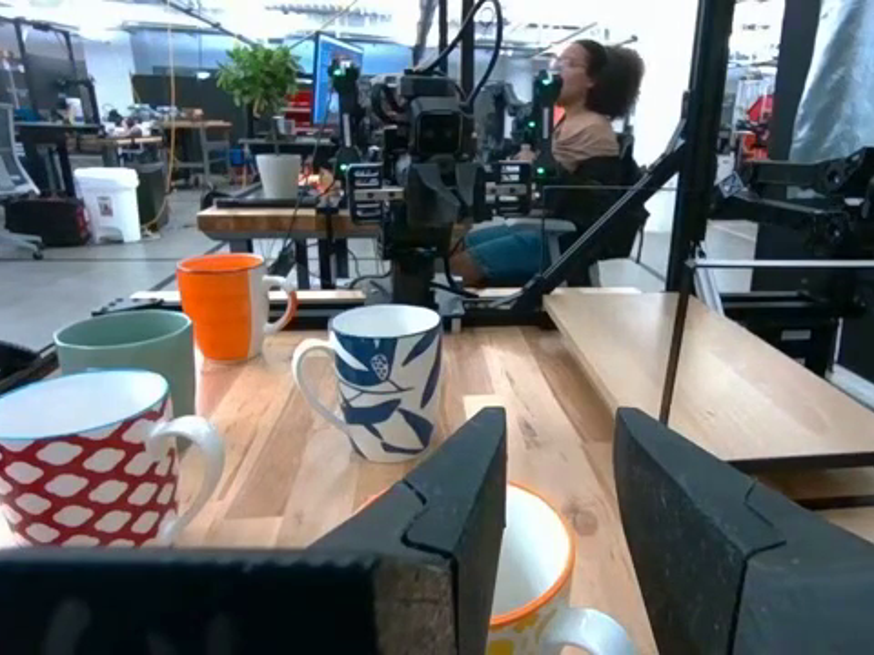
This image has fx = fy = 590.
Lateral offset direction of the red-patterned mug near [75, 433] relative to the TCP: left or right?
Left
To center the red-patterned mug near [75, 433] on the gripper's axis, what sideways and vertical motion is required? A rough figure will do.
22 cm to the left; 8 cm down
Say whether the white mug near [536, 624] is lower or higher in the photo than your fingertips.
Lower
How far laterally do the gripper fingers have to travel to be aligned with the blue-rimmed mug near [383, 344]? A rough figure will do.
10 cm to the left
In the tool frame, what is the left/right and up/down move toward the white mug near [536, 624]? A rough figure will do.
0 cm to the left; 9 cm down
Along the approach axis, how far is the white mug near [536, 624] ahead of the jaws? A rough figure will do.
4 cm
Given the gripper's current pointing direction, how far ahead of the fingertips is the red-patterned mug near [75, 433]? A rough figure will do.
14 cm
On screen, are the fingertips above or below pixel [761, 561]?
Above
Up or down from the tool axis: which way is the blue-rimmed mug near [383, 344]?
Down
